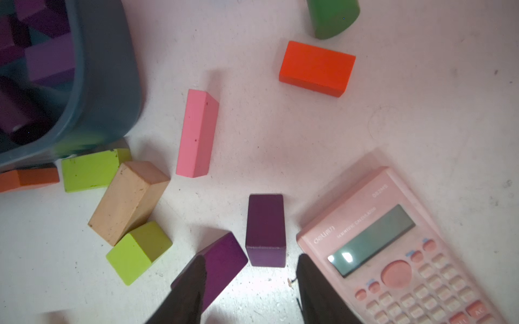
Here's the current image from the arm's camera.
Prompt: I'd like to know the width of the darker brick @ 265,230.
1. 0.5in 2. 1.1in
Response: 2.

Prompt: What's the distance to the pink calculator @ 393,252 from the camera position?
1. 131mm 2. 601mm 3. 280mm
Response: 1.

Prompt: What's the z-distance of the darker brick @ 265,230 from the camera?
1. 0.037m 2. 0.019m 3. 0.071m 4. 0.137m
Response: 4.

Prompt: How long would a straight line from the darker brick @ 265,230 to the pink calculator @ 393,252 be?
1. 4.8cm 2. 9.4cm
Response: 2.

